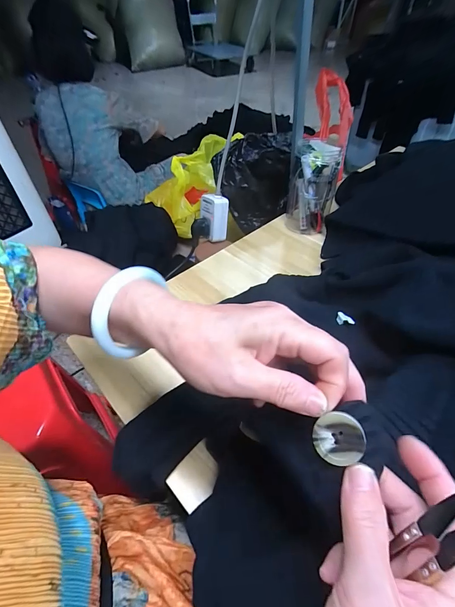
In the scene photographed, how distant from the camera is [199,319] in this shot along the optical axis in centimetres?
17.5

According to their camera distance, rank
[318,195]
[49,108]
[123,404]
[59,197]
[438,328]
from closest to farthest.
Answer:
[438,328], [123,404], [318,195], [49,108], [59,197]

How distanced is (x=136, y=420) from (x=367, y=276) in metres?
0.329

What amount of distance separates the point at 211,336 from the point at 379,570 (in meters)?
0.124

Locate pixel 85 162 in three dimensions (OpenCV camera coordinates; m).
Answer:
(-0.599, -0.592, 1.307)

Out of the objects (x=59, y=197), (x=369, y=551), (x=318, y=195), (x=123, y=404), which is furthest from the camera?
(x=59, y=197)

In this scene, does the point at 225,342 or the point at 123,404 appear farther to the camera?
the point at 123,404

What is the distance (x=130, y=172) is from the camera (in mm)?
1480

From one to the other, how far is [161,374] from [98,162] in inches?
46.68

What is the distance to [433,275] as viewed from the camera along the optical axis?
34.7 cm

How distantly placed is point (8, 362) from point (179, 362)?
134mm

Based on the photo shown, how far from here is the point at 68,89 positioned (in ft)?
4.061

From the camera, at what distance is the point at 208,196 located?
624 mm

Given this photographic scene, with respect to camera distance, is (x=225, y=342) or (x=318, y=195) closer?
(x=225, y=342)

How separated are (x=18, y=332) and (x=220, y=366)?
0.487 ft

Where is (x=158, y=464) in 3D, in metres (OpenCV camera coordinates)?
(-0.072, 0.169, 0.327)

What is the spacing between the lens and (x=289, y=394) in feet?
0.553

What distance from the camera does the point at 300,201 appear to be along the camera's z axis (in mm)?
573

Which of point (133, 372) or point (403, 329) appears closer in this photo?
point (403, 329)

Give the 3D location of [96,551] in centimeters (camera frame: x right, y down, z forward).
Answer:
(-11.7, 22.1, 27.7)

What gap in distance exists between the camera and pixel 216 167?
62.8 cm

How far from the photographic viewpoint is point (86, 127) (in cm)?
124.3

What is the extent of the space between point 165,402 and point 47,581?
0.186 meters
